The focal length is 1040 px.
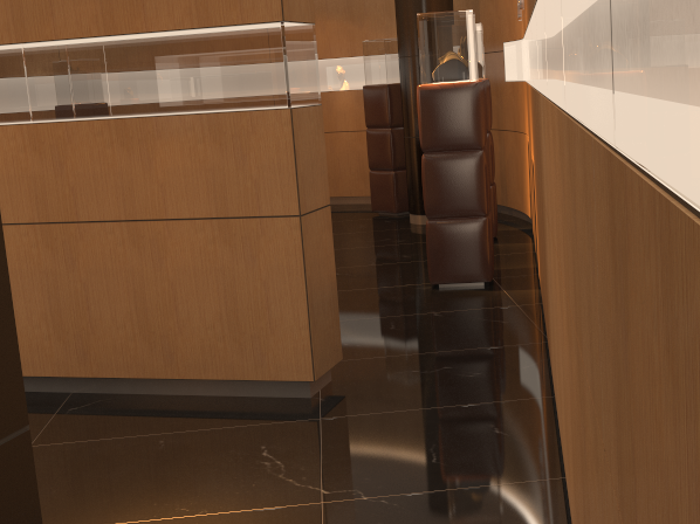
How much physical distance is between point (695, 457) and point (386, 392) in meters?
4.52

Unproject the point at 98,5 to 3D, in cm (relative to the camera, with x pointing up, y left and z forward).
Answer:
(126, 122, 518)

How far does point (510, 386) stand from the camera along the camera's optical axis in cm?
516

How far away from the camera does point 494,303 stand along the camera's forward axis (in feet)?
23.1

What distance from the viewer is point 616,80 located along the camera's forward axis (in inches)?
48.8

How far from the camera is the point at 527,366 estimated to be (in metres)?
5.48

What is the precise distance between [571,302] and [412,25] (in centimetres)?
849

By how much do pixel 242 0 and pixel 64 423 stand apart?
2.22m

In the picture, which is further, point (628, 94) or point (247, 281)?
point (247, 281)

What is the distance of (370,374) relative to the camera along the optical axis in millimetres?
5575

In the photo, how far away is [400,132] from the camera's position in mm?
11761

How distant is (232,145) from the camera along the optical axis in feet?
16.7

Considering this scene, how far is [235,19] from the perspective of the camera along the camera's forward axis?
495 cm

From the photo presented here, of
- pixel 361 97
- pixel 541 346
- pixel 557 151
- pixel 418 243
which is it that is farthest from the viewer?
pixel 361 97

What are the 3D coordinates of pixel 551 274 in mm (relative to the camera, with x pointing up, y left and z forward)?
(-50, -819, 4166)

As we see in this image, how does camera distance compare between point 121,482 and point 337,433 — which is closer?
point 121,482

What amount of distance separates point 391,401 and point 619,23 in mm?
4031

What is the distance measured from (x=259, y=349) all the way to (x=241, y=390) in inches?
11.1

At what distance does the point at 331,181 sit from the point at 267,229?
27.4 feet

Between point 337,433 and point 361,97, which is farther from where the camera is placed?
point 361,97

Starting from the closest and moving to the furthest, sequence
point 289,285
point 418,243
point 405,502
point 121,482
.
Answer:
point 405,502, point 121,482, point 289,285, point 418,243

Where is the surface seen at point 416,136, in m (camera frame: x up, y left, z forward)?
(1.33, -0.70, 10.90)

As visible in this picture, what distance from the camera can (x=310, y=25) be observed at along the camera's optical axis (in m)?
5.19
